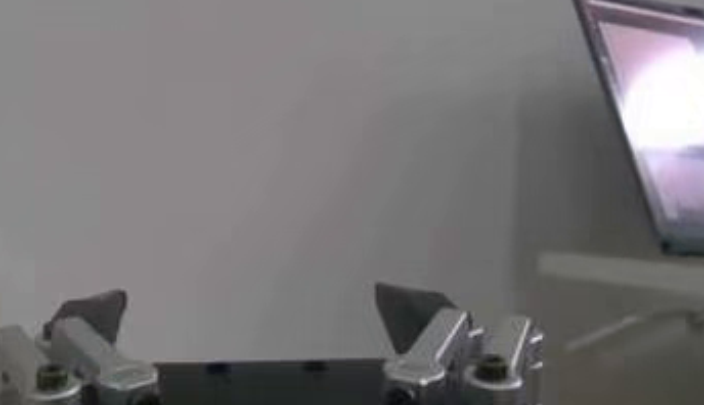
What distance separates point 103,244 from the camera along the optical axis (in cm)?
51.5

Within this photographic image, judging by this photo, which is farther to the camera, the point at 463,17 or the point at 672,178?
the point at 463,17

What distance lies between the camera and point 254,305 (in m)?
0.57

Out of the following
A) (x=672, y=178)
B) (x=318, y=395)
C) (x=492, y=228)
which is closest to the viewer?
(x=318, y=395)

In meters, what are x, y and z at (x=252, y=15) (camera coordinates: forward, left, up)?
(0.576, 0.087, 0.163)

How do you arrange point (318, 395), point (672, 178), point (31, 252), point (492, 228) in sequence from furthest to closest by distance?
point (492, 228) > point (672, 178) > point (31, 252) > point (318, 395)

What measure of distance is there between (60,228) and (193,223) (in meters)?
0.11

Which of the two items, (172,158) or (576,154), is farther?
(576,154)

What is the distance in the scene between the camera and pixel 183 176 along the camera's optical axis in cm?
54.4

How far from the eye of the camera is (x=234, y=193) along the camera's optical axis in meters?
0.56

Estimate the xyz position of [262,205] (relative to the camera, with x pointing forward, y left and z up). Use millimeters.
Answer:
(574, 77, -3)

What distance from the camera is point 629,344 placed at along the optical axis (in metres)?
0.54

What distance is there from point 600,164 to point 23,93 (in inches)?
21.98

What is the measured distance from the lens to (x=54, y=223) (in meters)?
0.50

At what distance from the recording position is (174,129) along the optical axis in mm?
543

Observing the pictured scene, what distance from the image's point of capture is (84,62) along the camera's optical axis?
20.15 inches

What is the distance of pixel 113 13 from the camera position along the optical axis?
1.714ft

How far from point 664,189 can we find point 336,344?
291 millimetres

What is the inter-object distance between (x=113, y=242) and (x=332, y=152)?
0.677 feet

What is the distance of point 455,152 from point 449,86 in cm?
6.3

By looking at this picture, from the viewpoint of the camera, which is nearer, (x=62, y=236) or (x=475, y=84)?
(x=62, y=236)

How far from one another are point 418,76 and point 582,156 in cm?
19.5

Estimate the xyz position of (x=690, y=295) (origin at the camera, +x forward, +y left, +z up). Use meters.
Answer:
(0.478, -0.214, -0.059)
